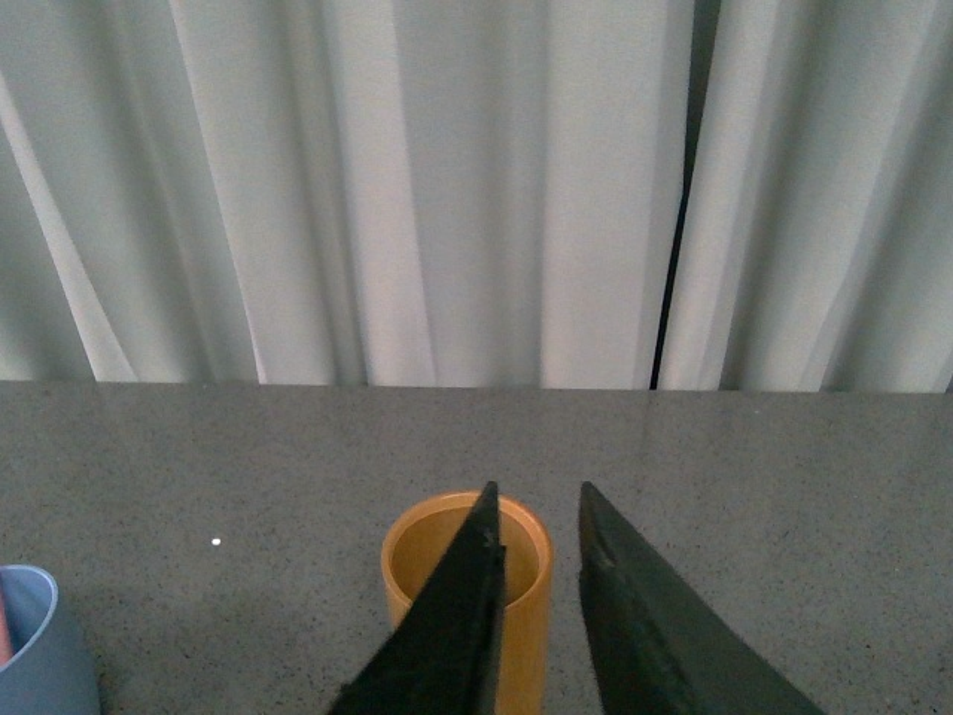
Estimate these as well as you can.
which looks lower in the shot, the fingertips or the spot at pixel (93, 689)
the spot at pixel (93, 689)

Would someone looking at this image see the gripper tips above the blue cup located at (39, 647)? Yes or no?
yes

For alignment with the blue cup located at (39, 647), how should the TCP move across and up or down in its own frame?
left: 21.7 cm / down: 18.7 cm

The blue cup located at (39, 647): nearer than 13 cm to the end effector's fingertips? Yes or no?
no

